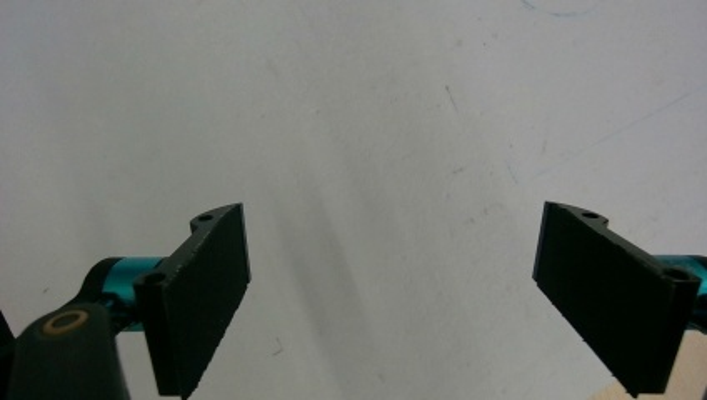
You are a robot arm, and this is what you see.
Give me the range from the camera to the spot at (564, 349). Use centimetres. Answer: around 19.9 cm
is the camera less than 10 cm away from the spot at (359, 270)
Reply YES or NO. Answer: NO
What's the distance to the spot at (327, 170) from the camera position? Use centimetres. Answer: around 18.5 cm
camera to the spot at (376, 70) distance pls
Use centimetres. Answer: around 19.2 cm
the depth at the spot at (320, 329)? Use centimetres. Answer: around 18.1 cm
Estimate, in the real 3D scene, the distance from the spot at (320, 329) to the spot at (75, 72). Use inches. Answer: around 6.7 in
